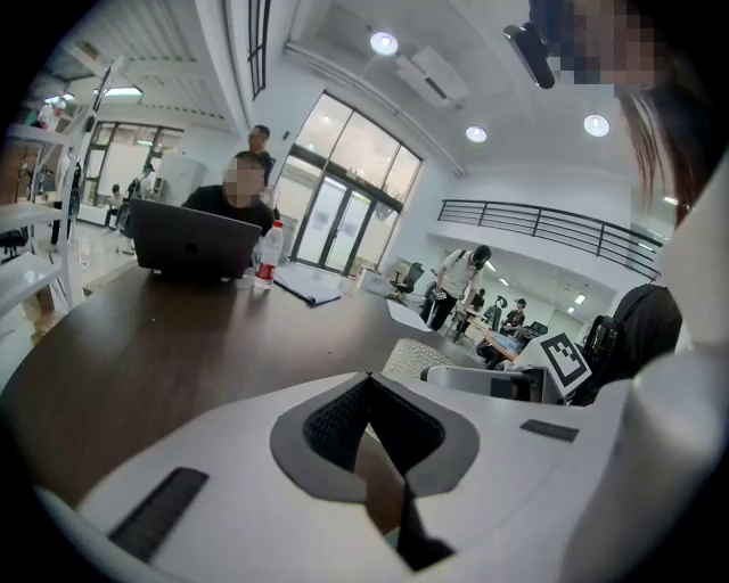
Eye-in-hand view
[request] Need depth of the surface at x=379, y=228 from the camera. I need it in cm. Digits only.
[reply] 462.5
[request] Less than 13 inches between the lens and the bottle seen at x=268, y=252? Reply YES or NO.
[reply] NO
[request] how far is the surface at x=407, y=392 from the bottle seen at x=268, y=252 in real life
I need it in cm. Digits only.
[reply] 54.5
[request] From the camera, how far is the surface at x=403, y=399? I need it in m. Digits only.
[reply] 0.073
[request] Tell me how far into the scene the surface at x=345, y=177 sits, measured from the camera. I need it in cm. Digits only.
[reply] 378.2
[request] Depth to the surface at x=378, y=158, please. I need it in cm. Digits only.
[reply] 391.9
